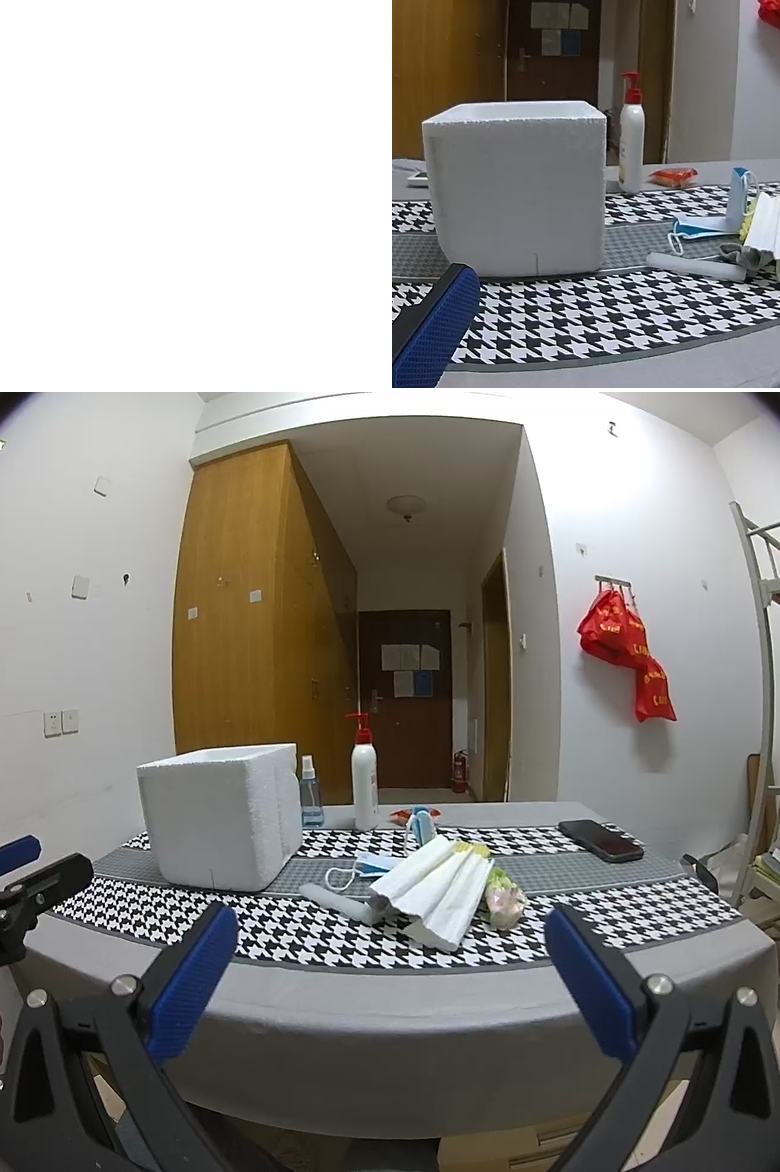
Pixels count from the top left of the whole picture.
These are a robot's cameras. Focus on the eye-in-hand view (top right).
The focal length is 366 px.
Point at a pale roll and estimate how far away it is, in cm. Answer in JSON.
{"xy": [696, 266], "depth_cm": 37.2}
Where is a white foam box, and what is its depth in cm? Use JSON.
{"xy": [516, 188], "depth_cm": 32.7}
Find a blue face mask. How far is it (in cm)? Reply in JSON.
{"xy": [702, 228], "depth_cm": 45.6}
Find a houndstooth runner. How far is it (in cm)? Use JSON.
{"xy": [569, 315], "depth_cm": 29.8}
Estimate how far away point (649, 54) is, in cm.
303.0
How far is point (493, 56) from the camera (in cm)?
285.4
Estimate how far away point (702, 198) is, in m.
0.598
